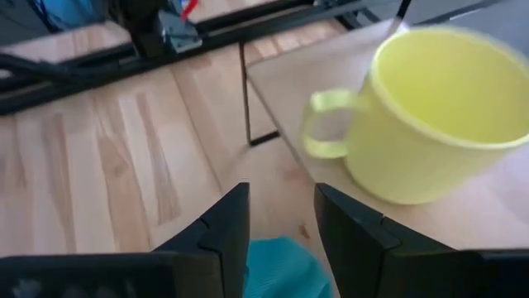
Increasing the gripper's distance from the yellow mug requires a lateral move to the left.
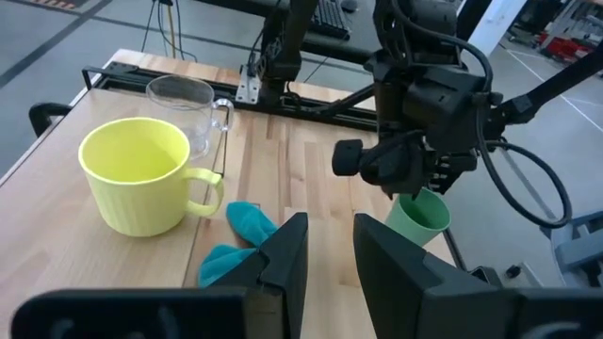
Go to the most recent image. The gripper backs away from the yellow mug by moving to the right.
